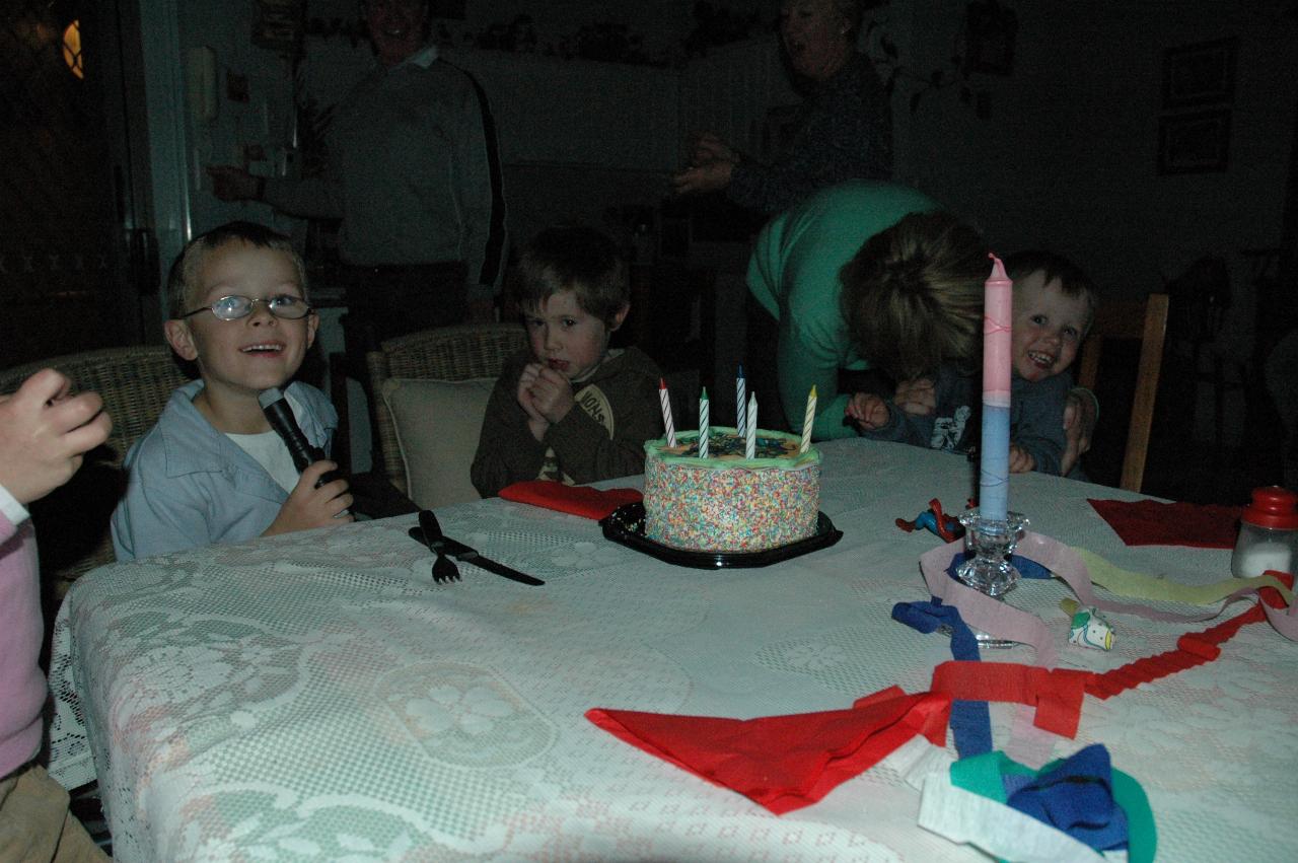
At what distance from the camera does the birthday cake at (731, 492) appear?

138 centimeters

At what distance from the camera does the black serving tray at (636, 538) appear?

144 centimeters

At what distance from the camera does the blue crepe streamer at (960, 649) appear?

114 centimeters

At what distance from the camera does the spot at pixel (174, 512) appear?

182 centimeters

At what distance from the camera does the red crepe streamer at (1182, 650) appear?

118 centimeters

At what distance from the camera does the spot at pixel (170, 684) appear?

109 centimeters

